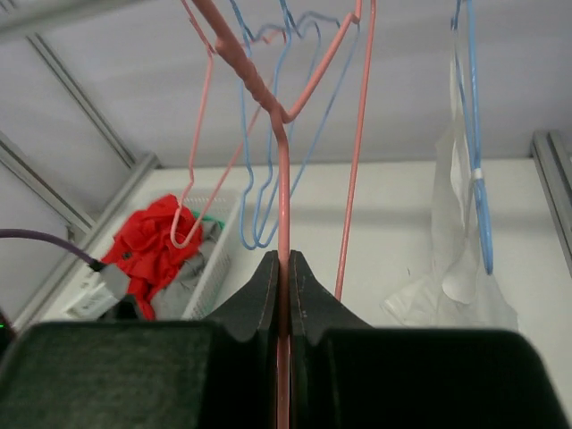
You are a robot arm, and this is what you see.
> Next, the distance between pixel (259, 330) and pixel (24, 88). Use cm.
Around 102.1 cm.
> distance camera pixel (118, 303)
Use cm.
Around 35.9 cm.
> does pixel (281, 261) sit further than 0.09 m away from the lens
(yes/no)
yes
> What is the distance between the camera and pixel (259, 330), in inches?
The camera is 2.8 in from pixel (259, 330).
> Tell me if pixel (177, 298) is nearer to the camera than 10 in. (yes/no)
no
